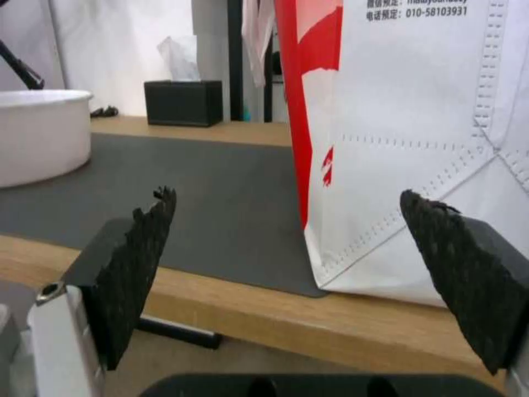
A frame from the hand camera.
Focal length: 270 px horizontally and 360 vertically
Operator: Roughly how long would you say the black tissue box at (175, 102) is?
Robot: I make the black tissue box at (175, 102) about 22.9 cm.
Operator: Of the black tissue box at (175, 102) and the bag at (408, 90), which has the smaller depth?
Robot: The closer one is the bag.
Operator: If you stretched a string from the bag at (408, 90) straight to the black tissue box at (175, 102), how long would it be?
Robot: Roughly 72.0 cm.
